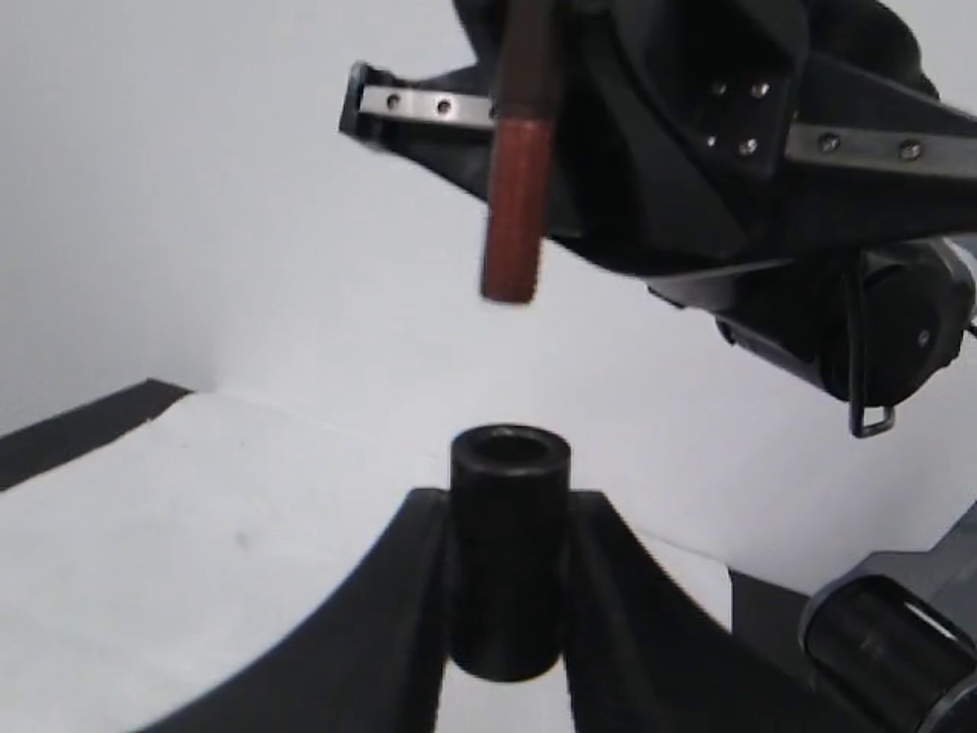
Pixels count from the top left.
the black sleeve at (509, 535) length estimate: 3.5 cm.
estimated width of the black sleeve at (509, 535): 1.5 cm.
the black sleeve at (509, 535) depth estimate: 10.0 cm.
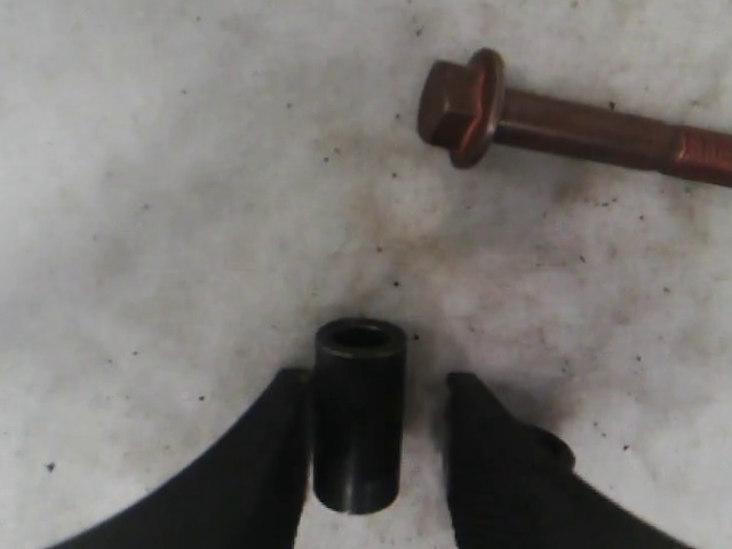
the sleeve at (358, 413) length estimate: 3.7 cm.
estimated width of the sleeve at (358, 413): 1.7 cm.
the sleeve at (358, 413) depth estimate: 10.1 cm.
